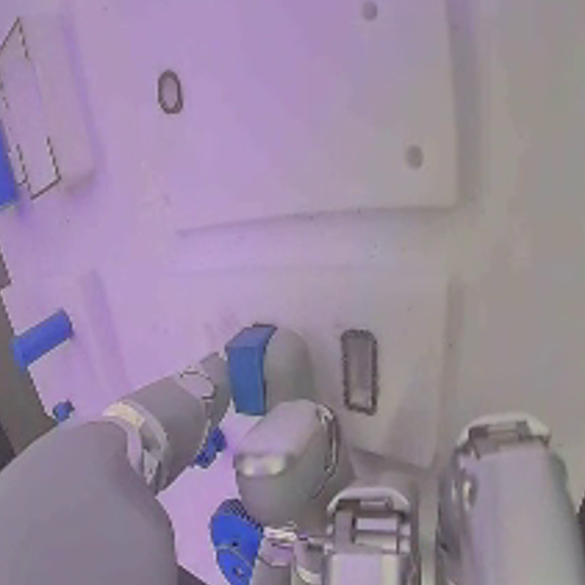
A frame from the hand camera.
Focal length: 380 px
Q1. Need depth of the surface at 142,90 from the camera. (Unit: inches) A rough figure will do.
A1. 5

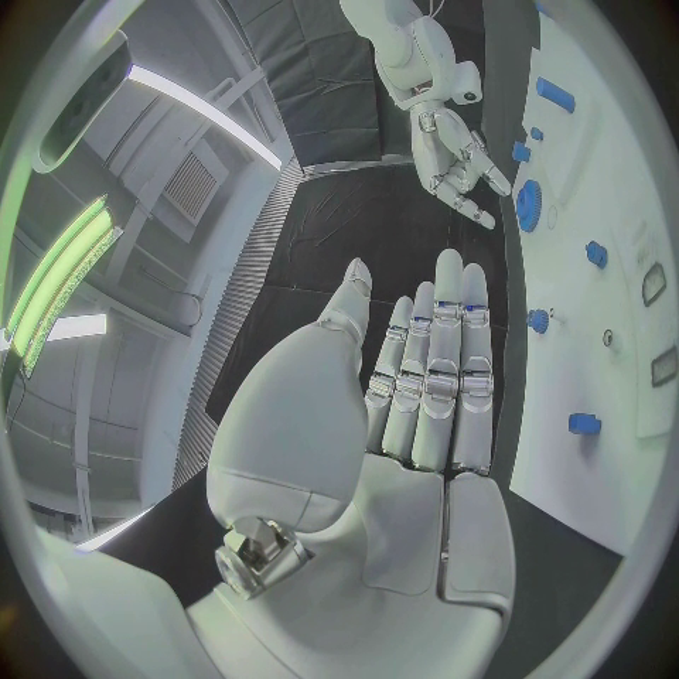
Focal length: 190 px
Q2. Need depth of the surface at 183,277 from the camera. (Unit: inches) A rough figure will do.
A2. 56

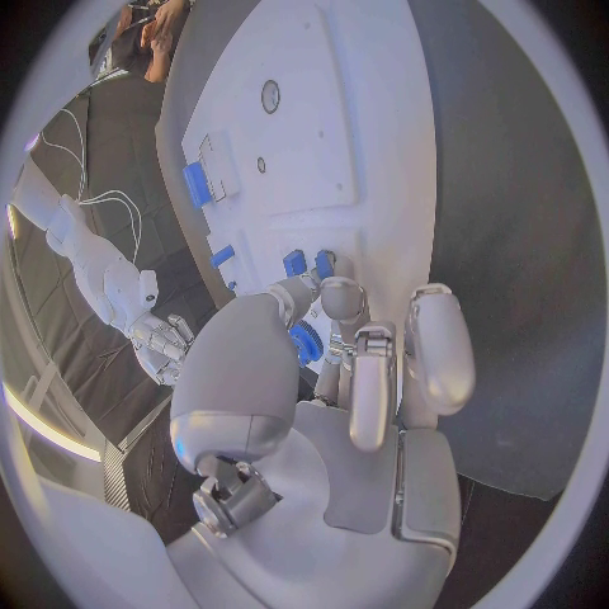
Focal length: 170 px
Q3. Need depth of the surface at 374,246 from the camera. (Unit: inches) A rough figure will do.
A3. 5

